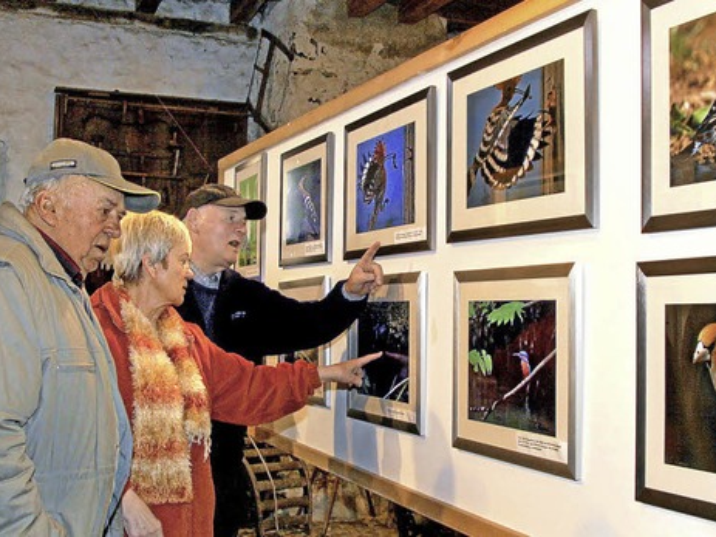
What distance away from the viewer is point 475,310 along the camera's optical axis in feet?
7.82

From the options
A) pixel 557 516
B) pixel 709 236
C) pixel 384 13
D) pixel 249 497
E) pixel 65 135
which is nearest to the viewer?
pixel 709 236

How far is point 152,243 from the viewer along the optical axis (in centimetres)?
252

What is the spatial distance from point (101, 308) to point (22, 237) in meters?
0.60

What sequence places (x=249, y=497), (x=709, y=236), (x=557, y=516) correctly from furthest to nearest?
(x=249, y=497) → (x=557, y=516) → (x=709, y=236)

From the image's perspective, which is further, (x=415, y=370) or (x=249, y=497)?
(x=249, y=497)

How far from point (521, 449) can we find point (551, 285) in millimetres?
403

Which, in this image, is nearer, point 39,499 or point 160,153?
point 39,499

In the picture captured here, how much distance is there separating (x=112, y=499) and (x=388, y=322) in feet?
3.60

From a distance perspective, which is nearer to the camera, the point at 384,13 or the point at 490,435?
the point at 490,435

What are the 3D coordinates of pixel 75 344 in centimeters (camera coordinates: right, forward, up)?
(-56, 187, -15)

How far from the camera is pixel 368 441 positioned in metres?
3.02

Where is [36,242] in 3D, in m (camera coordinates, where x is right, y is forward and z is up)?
(-0.65, 1.89, 0.05)

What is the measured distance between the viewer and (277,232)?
3875 millimetres

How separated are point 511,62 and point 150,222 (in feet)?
3.44

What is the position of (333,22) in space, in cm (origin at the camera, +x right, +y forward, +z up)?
(-16, 618, 164)

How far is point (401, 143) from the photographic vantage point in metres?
2.79

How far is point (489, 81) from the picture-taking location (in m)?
2.35

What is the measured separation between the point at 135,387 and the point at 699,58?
5.13 feet

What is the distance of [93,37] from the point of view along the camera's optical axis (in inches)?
293

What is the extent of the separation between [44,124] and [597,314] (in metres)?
6.29

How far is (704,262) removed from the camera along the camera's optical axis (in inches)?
66.1

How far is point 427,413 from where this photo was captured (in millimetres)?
2643
